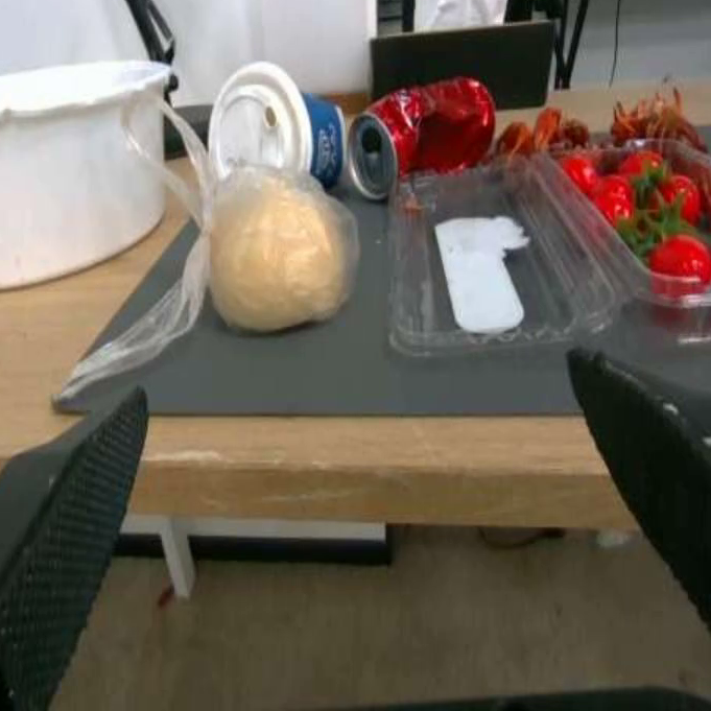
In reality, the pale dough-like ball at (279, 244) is 7.3cm wide.
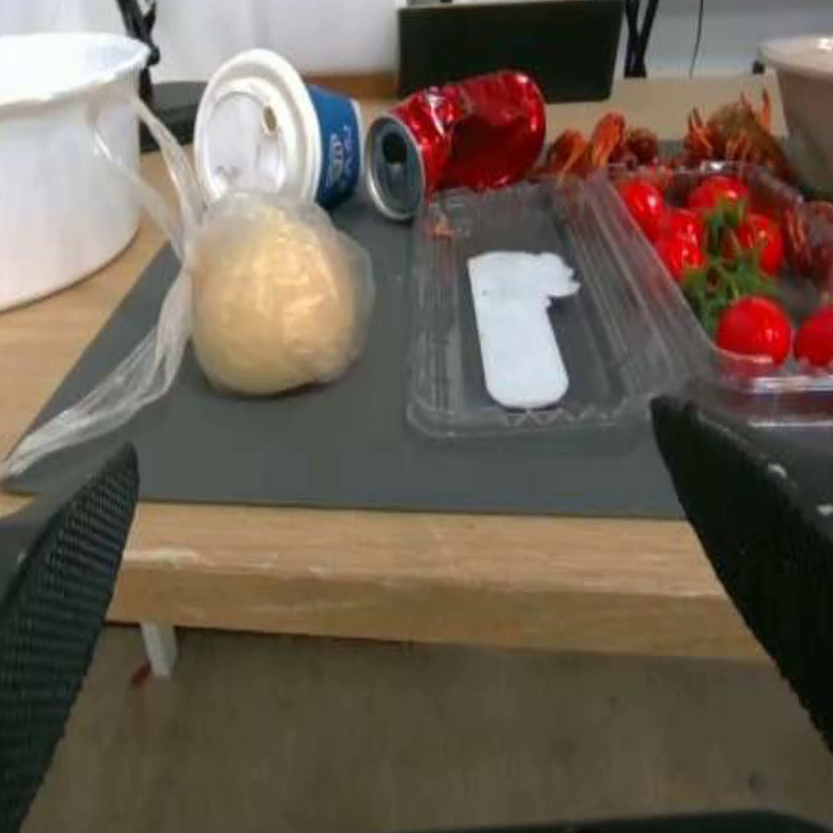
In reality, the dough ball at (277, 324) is 7.9cm wide.
